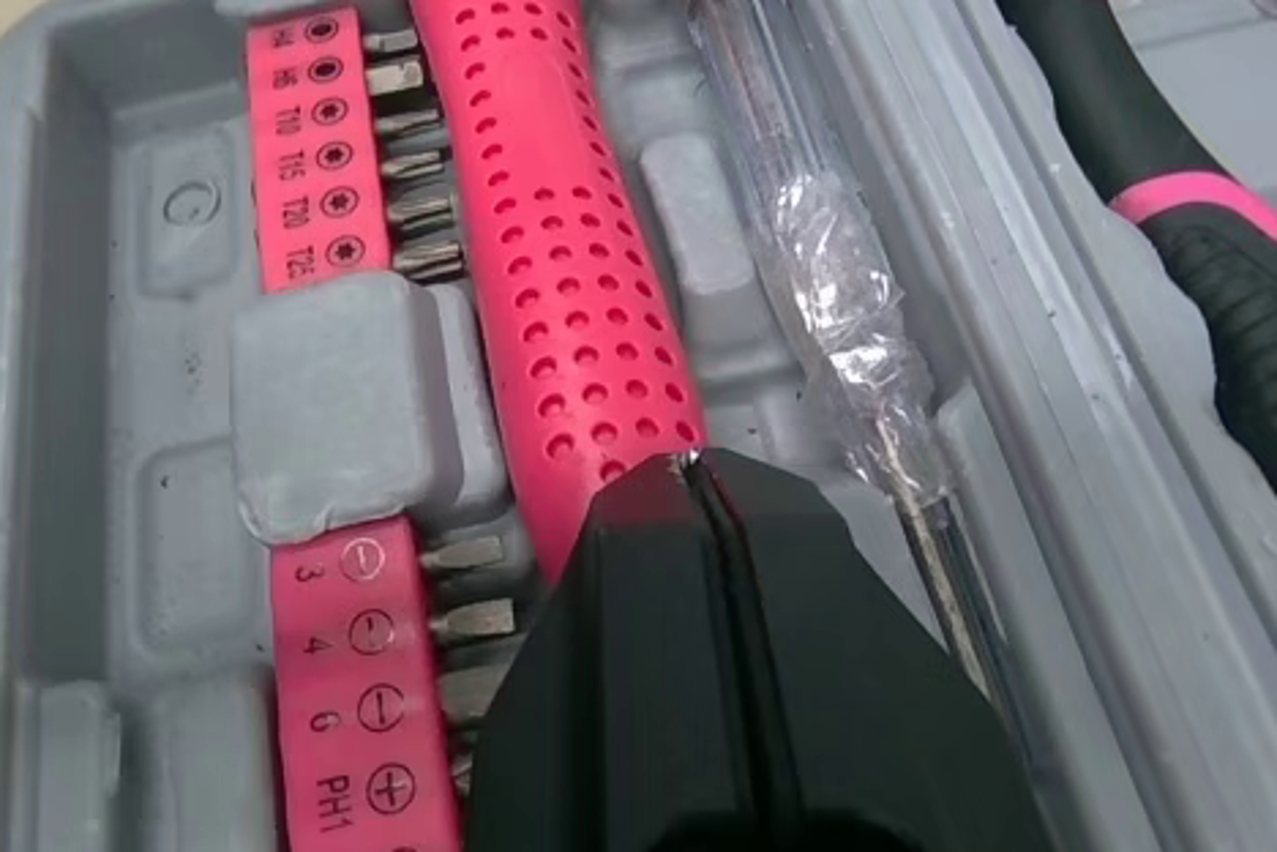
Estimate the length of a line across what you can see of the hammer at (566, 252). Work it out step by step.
Physical size ≈ 2.1 cm
Edges: (471, 273), (644, 235)
Size in pixels = √((644 - 471)² + (273 - 235)²) = 177 px
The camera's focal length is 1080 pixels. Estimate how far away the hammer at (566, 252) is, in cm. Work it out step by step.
Distance = focal length × physical size / size in pixels = 1080 × 2.1 / 177 = 12.8 cm
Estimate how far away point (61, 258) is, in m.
0.141
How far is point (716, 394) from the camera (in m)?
0.129
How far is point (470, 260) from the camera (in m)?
0.137
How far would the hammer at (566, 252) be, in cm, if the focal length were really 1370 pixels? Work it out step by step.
Distance = focal length × physical size / size in pixels = 1370 × 2.1 / 177 = 16.3 cm
